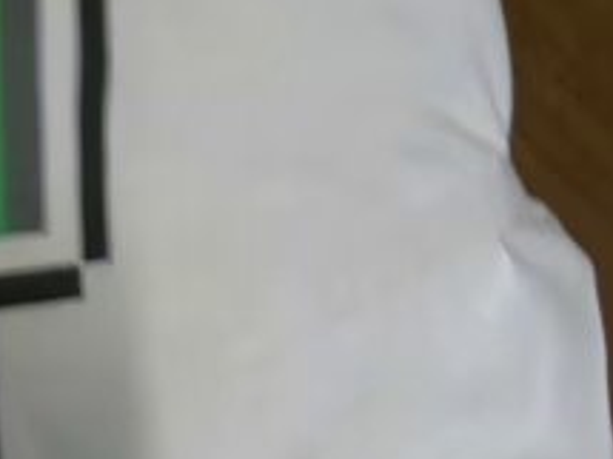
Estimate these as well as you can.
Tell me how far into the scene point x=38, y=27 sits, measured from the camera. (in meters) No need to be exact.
It's 0.15 meters away.
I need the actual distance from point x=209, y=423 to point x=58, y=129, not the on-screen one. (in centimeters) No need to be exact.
Somewhere around 6 centimeters.
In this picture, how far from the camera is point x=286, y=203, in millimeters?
It's about 177 millimeters away.
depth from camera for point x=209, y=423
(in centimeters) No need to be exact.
About 17 centimeters from the camera.
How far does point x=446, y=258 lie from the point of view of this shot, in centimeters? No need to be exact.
Estimated at 20 centimeters.
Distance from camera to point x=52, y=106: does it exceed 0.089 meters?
Yes
